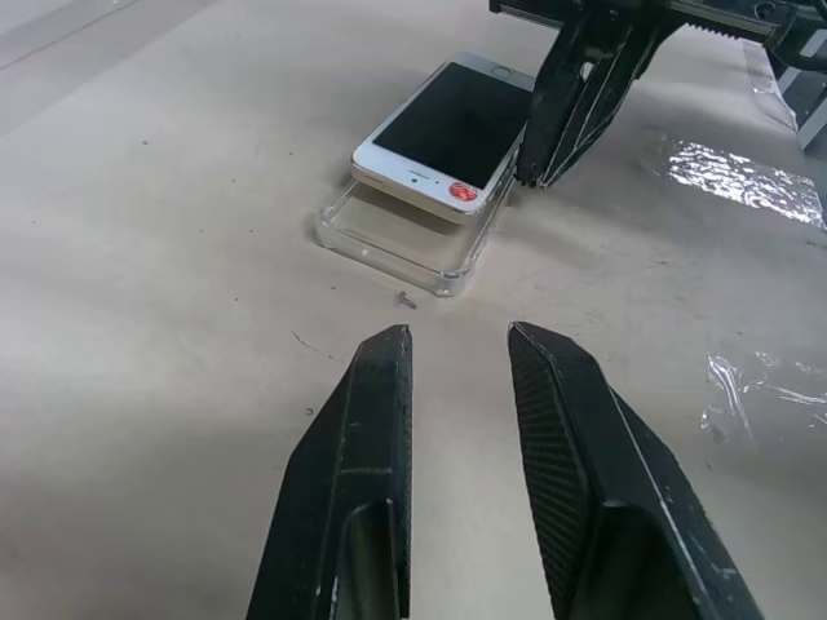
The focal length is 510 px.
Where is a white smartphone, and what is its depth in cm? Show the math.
Position in the image: (443, 149)
Opposite edges: (399, 108), (512, 159)
Size in the image = sqrt((512 - 399)^2 + (159 - 108)^2) = 124 px
Actual size ≈ 5.5 cm
Depth = focal length * actual size / size in the image = 510 * 5.5 / 124 = 22.6 cm
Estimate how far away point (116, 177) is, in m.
0.189
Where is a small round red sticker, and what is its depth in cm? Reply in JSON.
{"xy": [460, 190], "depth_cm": 19.5}
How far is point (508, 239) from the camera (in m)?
0.205
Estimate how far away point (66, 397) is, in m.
0.134
